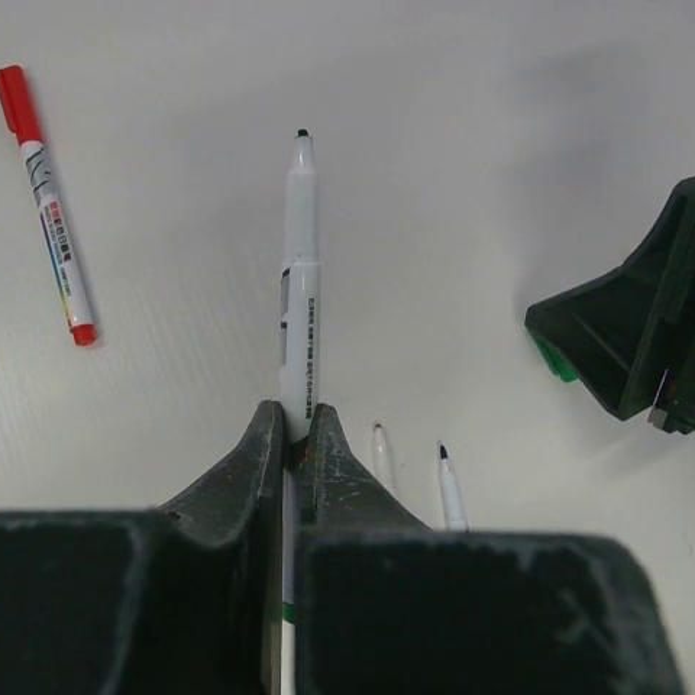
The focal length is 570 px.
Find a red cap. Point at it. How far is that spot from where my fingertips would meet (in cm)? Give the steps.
Where the fingertips would meet: pixel (331, 423), depth ≈ 14.9 cm
Red cap: pixel (7, 78), depth ≈ 26.5 cm
Ahead = object depth − fingertip depth = 26.5 − 14.9 = 11.6 cm
Right of the fingertips ≈ -15.2 cm
Down from the fingertips ≈ -14.8 cm
Total distance = √(ahead² + right² + down²) = √(11.6² + (-15.2)² + (-14.8)²) = 24.2 cm
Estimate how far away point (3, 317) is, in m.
0.253
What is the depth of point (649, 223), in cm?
34.2
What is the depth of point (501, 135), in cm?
33.1
